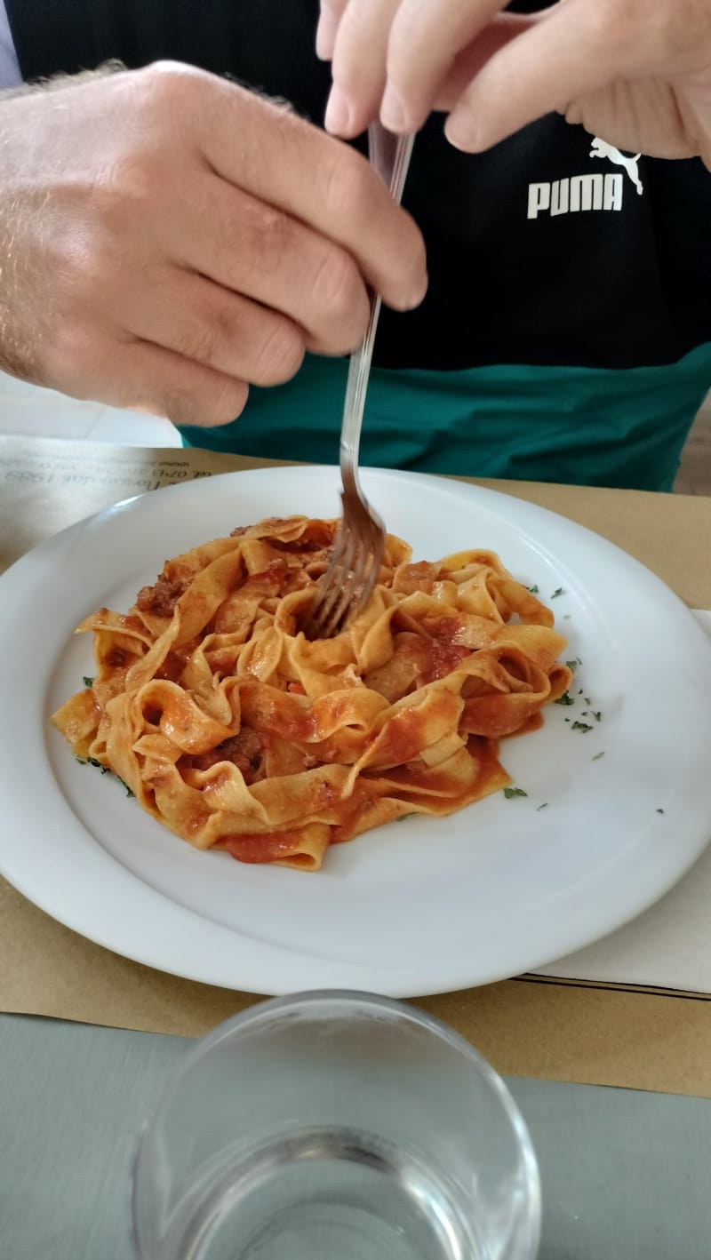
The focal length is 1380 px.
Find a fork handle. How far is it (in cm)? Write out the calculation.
Pixel: (361, 359)
Opposite edges: (346, 475), (391, 135)
Span in pixels = sqrt((391 - 346)^2 + (475 - 135)^2) = 343 px
True span ≈ 11.5 cm
Depth = focal length * true span / span in pixels = 1380 * 11.5 / 343 = 46.3 cm
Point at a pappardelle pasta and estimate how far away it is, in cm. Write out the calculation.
Pixel: (309, 702)
Opposite edges: (56, 721), (563, 664)
Span in pixels = sqrt((563 - 56)^2 + (721 - 664)^2) = 510 px
True span ≈ 18.3 cm
Depth = focal length * true span / span in pixels = 1380 * 18.3 / 510 = 49.5 cm
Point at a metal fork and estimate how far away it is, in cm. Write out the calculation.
Pixel: (357, 508)
Opposite edges: (331, 636), (391, 134)
Span in pixels = sqrt((391 - 331)^2 + (636 - 134)^2) = 506 px
True span ≈ 19.0 cm
Depth = focal length * true span / span in pixels = 1380 * 19.0 / 506 = 51.8 cm
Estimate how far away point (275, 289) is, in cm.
47.0
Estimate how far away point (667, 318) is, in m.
0.711
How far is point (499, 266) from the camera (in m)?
0.692
